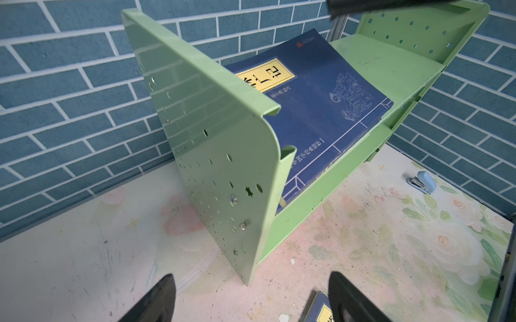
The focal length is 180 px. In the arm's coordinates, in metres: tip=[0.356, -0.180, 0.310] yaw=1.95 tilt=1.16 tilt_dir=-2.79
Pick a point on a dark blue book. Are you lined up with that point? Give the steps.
Dark blue book: at (334, 106)
Going straight down, the gripper lands at: (238, 321)
Gap right in the picture ≈ 0.080 m
Gap up in the picture ≈ 0.136 m
Picture right, in the arm's axes = (cos(yaw), sin(yaw)) = (cos(1.95), sin(1.95)) = (-0.370, 0.929)
Picture up, in the arm's axes = (-sin(yaw), cos(yaw)) = (-0.929, -0.370)
Move = gap right · picture right + gap up · picture up = 0.080 · (-0.370, 0.929) + 0.136 · (-0.929, -0.370) = (-0.156, 0.024) m
New position = tip + move = (0.356, -0.180) + (-0.156, 0.024) = (0.200, -0.156) m
Distance to move = √((-0.156)² + 0.024²) = 0.158 m
Lined up (within 0.02 m)? 0.158 ≥ 0.02, so no
